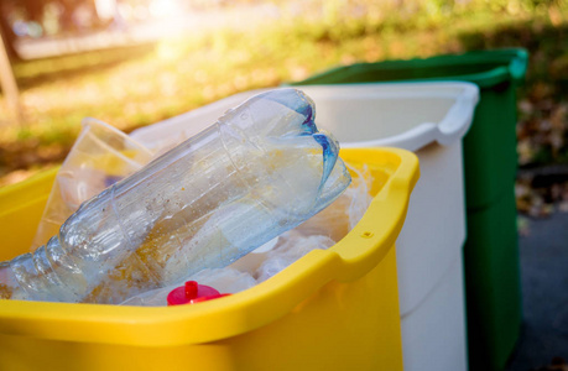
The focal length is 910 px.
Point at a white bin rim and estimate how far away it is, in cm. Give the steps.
Pixel: (348, 94)
Opposite edges: (130, 134), (474, 106)
Apparent span = √((474 − 130)² + (134 − 106)²) = 345 px
Physical span ≈ 43.3 cm
Depth = focal length × physical span / apparent span = 910 × 43.3 / 345 = 114.2 cm
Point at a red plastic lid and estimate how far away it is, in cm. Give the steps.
Pixel: (192, 293)
Opposite edges: (167, 296), (229, 294)
Apparent span = √((229 − 167)² + (296 − 294)²) = 62 px
Physical span ≈ 4.8 cm
Depth = focal length × physical span / apparent span = 910 × 4.8 / 62 = 70.5 cm
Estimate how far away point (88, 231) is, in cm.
79.0
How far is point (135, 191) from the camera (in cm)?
81.1
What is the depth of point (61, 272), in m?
0.792
